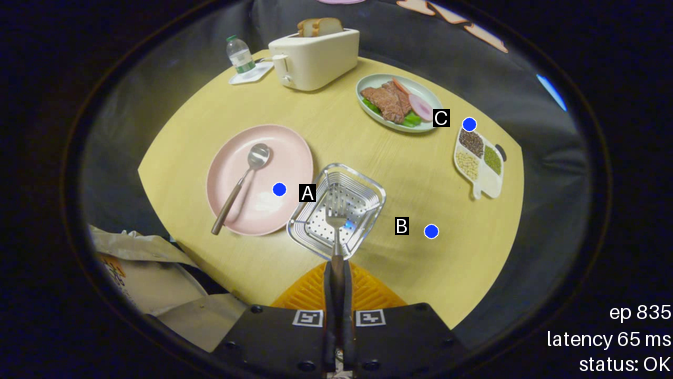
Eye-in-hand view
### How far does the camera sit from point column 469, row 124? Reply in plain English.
That's 0.319 metres.

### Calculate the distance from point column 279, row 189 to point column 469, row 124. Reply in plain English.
roughly 0.498 metres

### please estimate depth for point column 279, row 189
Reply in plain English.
That's 0.285 metres.

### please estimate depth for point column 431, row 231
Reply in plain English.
It's roughly 0.282 metres from the lens.

